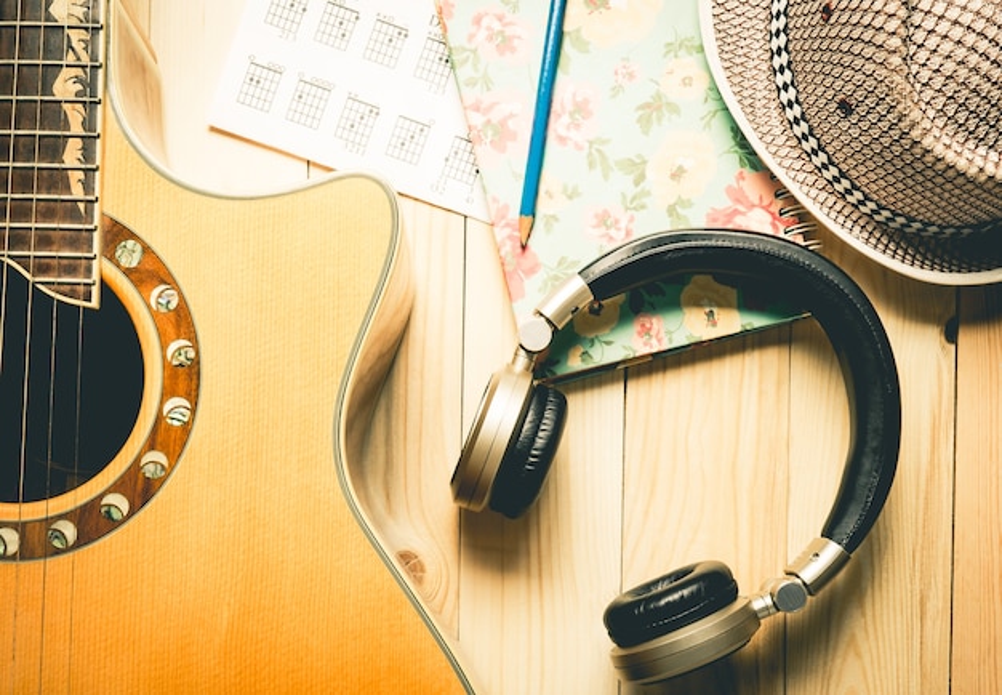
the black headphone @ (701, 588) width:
16.2 cm
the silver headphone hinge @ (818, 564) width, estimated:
2.2 cm
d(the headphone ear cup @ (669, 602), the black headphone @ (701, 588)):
1.4 cm
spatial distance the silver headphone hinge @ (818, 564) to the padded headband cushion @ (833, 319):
9.9 cm
